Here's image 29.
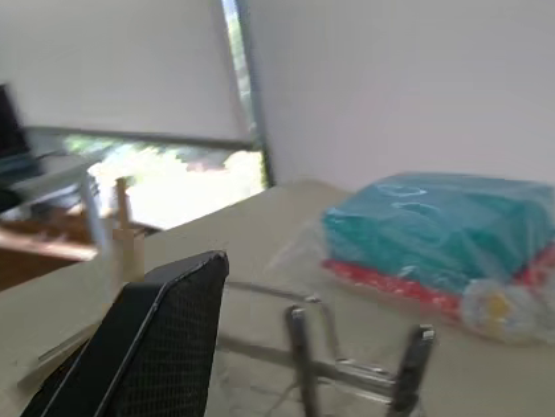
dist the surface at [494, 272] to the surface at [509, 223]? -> approx. 5.4 cm
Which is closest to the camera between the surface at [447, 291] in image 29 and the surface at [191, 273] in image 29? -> the surface at [191, 273] in image 29
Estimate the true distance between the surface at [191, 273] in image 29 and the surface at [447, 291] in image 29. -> approx. 44.0 cm
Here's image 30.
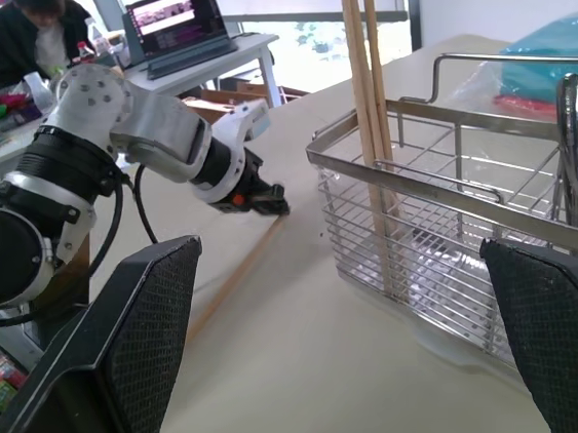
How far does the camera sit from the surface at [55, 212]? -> approx. 28.6 cm
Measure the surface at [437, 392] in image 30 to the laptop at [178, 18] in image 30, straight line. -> approx. 141.8 cm
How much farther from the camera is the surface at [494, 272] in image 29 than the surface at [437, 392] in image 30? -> 21.3 cm
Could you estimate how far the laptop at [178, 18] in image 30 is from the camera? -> approx. 135.4 cm
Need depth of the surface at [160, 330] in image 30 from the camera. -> approx. 7.3 cm
